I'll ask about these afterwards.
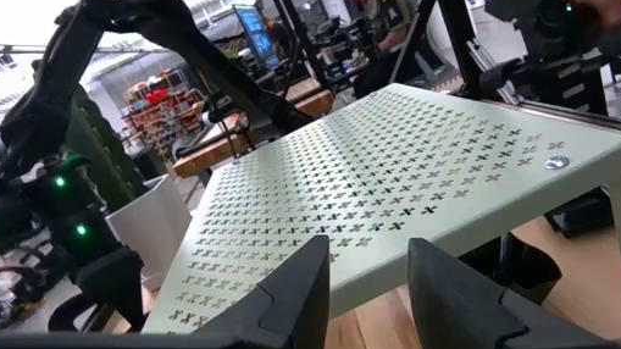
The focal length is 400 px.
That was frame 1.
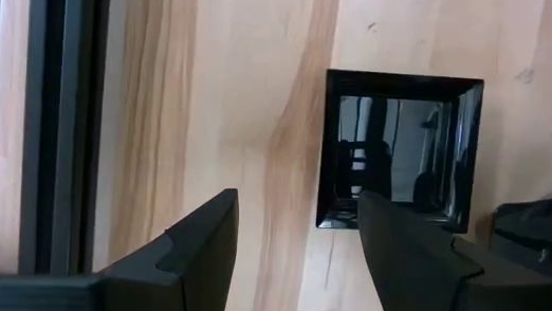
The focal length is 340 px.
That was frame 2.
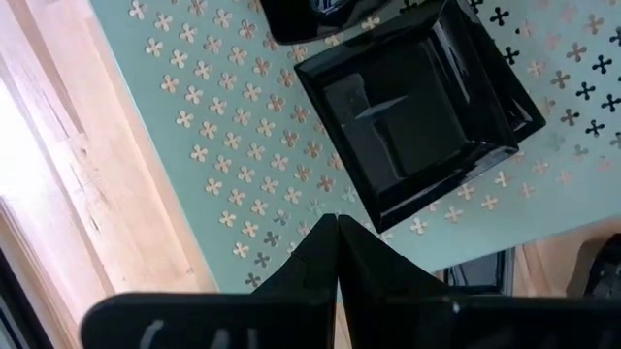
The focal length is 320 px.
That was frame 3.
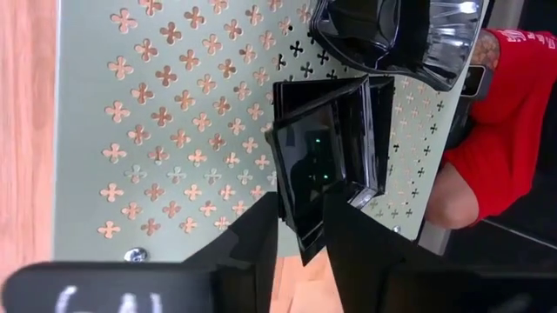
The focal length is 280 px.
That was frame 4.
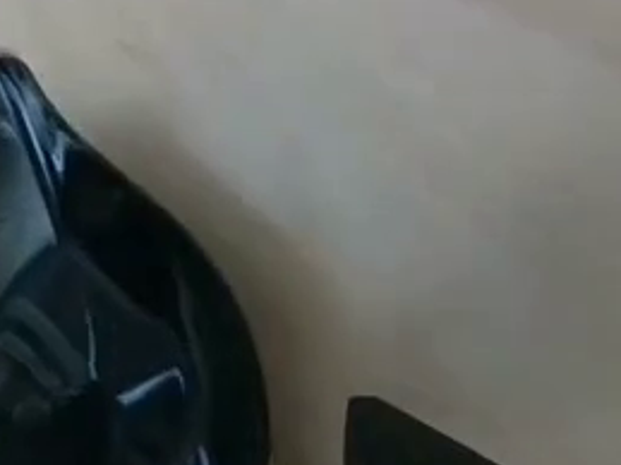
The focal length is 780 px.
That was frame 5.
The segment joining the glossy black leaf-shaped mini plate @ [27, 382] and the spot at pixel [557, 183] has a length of 8.9 centimeters.
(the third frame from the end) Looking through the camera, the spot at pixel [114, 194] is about 30.5 centimeters away.
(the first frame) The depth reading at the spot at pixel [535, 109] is 61.4 centimeters.
